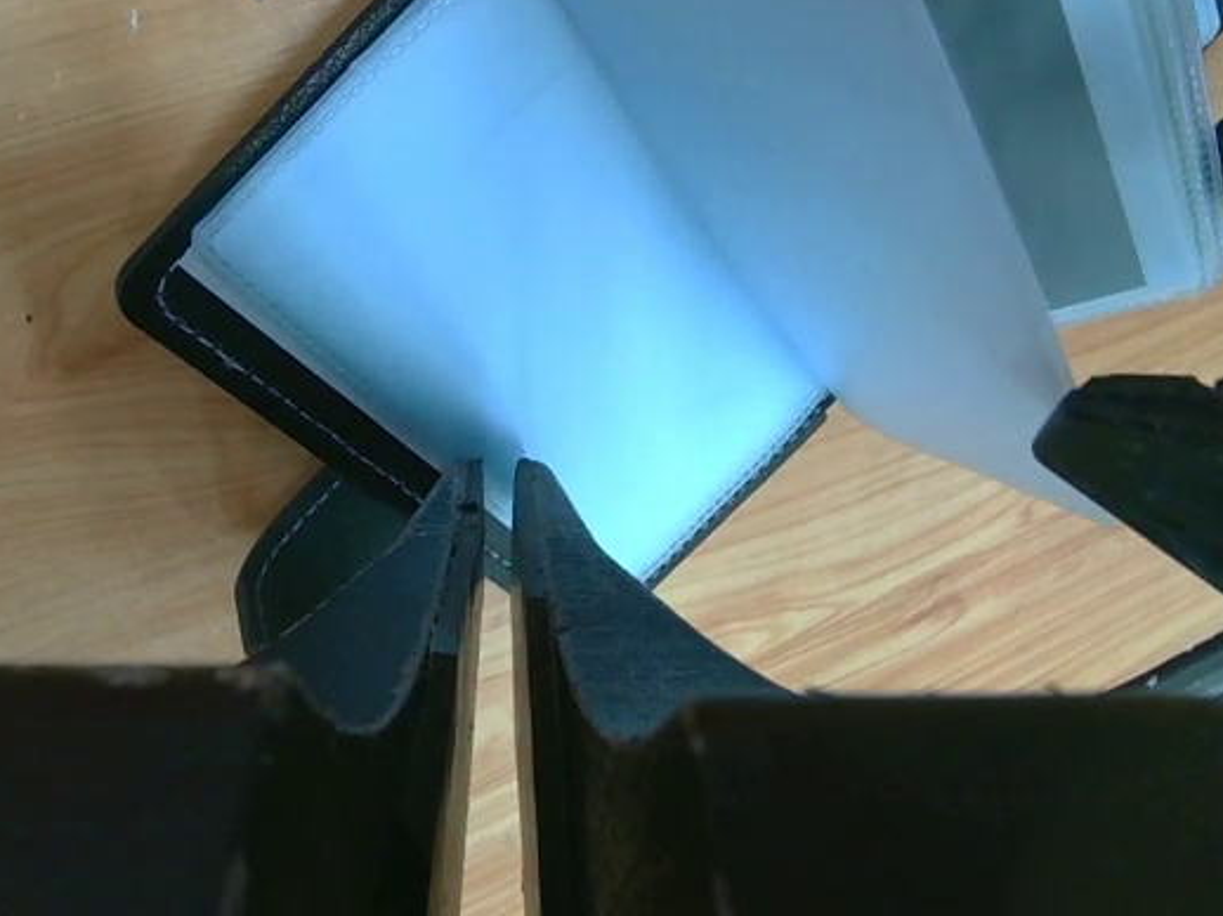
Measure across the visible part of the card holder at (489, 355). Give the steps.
Actual span ≈ 12.4 cm
Edge pixels: (204, 180), (1212, 180)
Apparent span = 1212 − 204 = 1008 px
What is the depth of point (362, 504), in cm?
14.5
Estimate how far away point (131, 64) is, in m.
0.12
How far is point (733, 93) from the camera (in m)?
0.12
